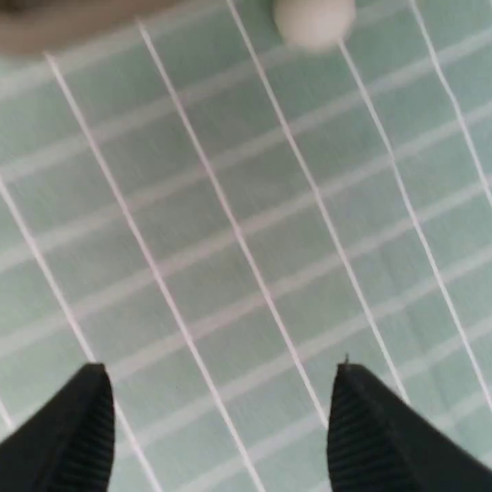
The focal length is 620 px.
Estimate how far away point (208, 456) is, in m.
0.323
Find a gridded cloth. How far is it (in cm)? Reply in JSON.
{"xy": [186, 203], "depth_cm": 31.5}
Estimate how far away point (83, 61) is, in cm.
30.4
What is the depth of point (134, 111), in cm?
30.9
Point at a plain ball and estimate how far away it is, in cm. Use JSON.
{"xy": [313, 21], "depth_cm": 30.8}
